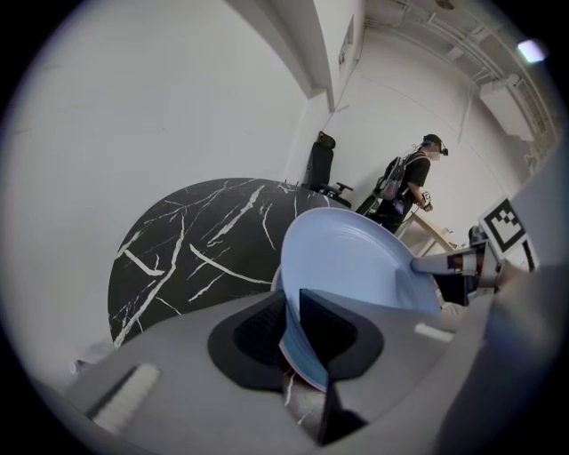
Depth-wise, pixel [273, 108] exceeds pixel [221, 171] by 3 inches.
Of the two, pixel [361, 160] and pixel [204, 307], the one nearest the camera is pixel [204, 307].
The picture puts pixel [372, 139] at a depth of 52 inches.
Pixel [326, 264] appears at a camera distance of 6 inches.
